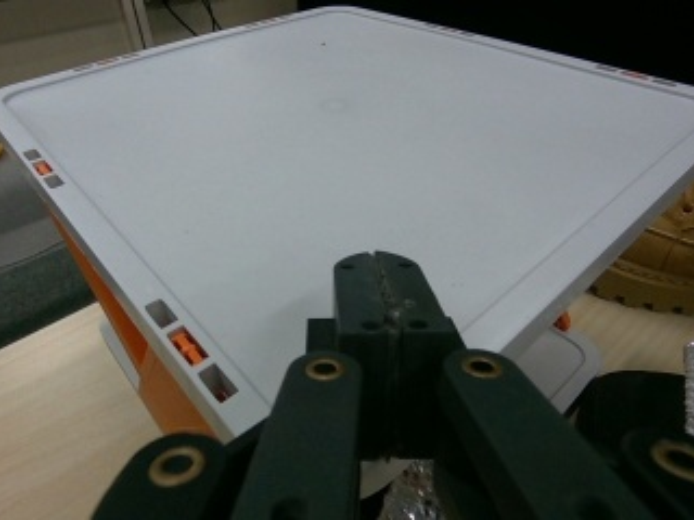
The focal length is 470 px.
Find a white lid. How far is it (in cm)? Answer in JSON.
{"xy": [332, 131], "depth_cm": 19.2}
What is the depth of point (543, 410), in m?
0.06
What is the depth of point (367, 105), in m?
0.21
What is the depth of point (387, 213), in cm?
14.8
